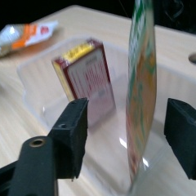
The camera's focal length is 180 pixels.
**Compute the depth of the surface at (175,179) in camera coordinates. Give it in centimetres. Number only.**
20.6

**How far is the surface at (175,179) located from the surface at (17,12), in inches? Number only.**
40.9

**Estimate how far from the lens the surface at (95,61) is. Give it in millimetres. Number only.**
211

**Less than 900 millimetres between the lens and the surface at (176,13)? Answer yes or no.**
no

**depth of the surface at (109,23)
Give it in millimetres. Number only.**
544

